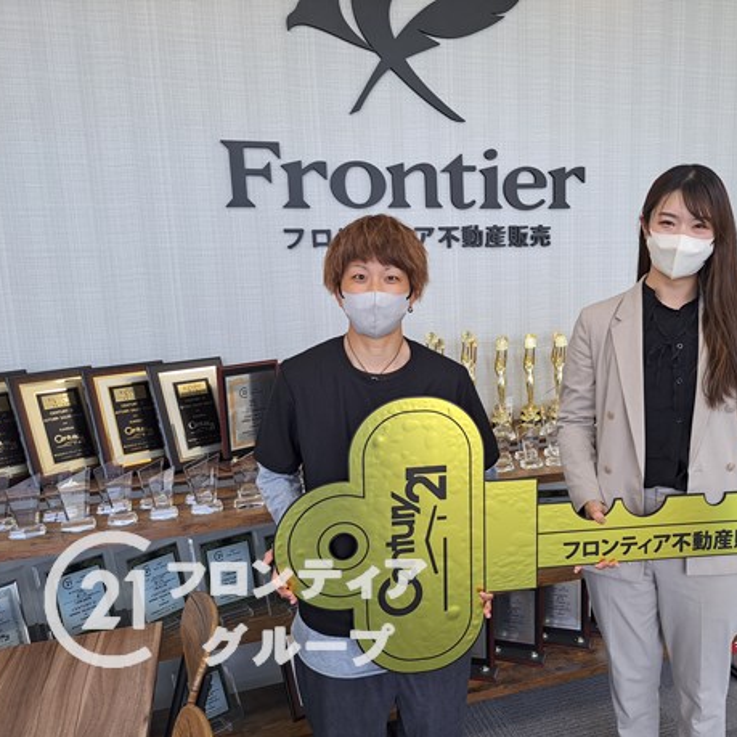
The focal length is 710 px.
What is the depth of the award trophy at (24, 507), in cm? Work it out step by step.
Edges: (22, 480), (28, 539)
True size ≈ 14.8 cm
Size in the image = √((28 − 22)² + (539 − 480)²) = 59 px
Distance = focal length × true size / size in the image = 710 × 14.8 / 59 = 178.1 cm
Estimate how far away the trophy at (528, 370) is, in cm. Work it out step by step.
Edges: (531, 334), (530, 425)
True size ≈ 34.1 cm
Size in the image = √((531 − 530)² + (425 − 334)²) = 91 px
Distance = focal length × true size / size in the image = 710 × 34.1 / 91 = 266.1 cm
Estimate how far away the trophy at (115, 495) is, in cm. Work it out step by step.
Edges: (114, 464), (120, 526)
True size ≈ 19.0 cm
Size in the image = √((120 − 114)² + (526 − 464)²) = 62 px
Distance = focal length × true size / size in the image = 710 × 19.0 / 62 = 217.6 cm
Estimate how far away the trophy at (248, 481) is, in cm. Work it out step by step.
Edges: (244, 455), (249, 508)
True size ≈ 14.9 cm
Size in the image = √((249 − 244)² + (508 − 455)²) = 53 px
Distance = focal length × true size / size in the image = 710 × 14.9 / 53 = 199.6 cm
